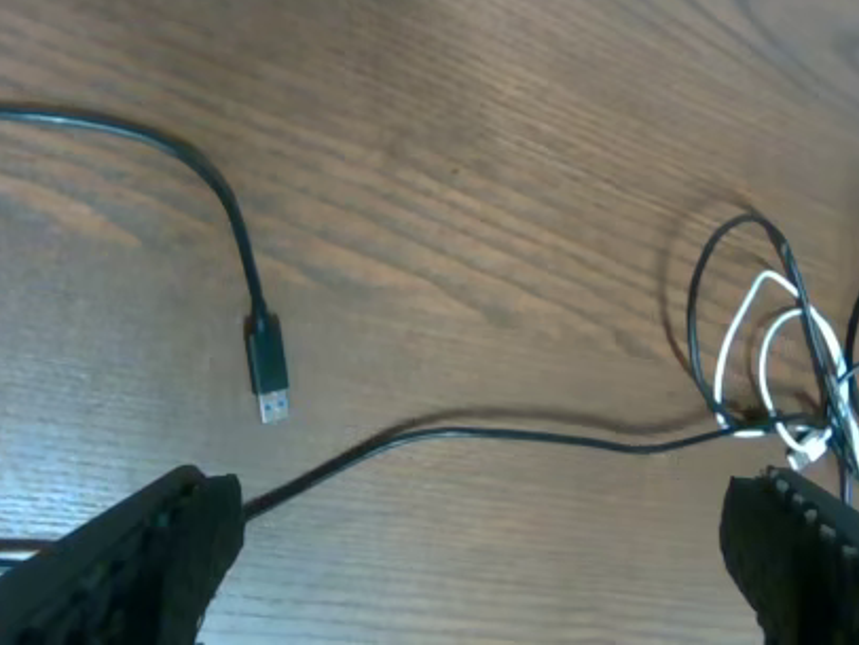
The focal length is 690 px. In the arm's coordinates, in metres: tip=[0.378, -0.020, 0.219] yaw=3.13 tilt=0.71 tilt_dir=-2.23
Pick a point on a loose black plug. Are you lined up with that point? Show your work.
Loose black plug: at (271, 371)
Where the gripper would land if lowered straight down: (238, 385)
Offset right in the image: about 0.013 m
Offset up in the image: about 0.006 m
Image right, in the arm's axes = (cos(yaw), sin(yaw)) = (cos(3.13), sin(3.13)) = (-1.000, 0.012)
Image up, in the arm's axes = (-sin(yaw), cos(yaw)) = (-0.012, -1.000)
Move = offset right * image right + offset up * image up = 0.013 * (-1.000, 0.012) + 0.006 * (-0.012, -1.000) = (-0.013, -0.006) m
New position = tip + move = (0.378, -0.020) + (-0.013, -0.006) = (0.365, -0.026) m
Distance to move = sqrt((-0.013)^2 + (-0.006)^2) = 0.014 m
Lined up (within 0.02 m)? 0.014 < 0.02, so yes
